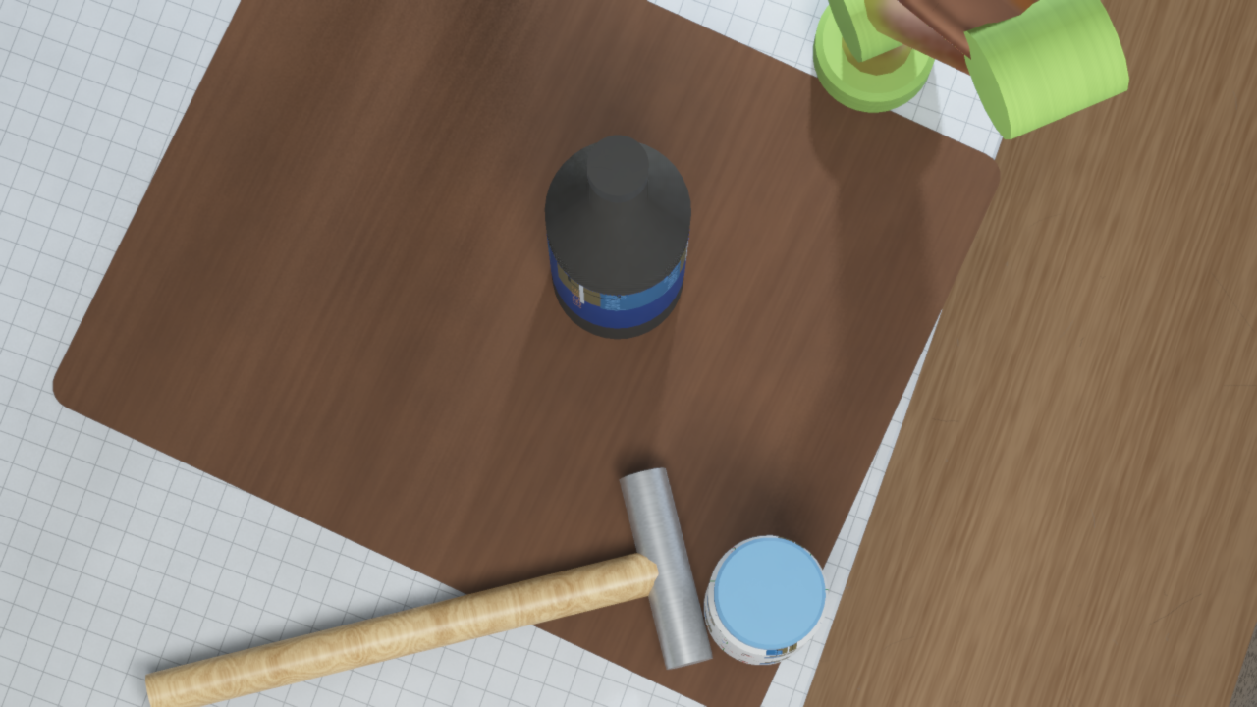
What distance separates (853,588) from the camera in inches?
95.75

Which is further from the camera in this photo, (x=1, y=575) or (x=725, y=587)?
(x=1, y=575)

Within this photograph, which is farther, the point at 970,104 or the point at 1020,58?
the point at 970,104

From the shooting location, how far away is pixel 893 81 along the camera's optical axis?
1838mm

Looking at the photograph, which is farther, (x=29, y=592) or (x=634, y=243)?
(x=29, y=592)

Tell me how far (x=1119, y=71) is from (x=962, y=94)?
0.438 meters

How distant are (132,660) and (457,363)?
0.815 ft

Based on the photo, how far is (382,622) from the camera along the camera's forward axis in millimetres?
1804

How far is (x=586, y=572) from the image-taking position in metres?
1.807

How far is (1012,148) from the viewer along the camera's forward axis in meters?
2.483

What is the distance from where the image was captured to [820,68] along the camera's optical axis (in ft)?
6.060

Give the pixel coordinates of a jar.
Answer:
(765, 600)

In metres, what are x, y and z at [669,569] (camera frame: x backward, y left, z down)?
(-1.805, -0.023, 0.120)

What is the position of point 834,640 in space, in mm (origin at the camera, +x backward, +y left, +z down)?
(-2426, -154, 216)

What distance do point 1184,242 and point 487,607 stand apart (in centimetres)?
86.9

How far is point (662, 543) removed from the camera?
1807 millimetres

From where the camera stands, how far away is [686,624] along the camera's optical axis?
1.800m

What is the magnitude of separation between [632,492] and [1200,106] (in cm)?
84.8
